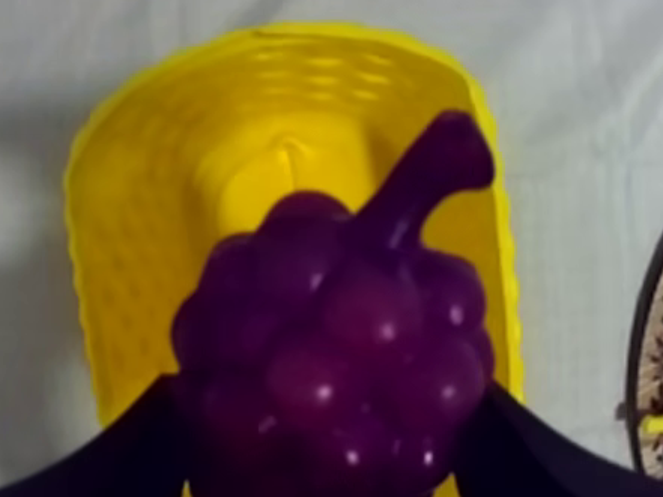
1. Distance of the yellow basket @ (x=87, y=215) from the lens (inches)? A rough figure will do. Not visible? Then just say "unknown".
9 inches from the camera.
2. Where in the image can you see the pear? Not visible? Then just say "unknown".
unknown
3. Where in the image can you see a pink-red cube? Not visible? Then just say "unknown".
unknown
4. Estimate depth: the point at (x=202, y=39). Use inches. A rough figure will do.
About 14 inches.
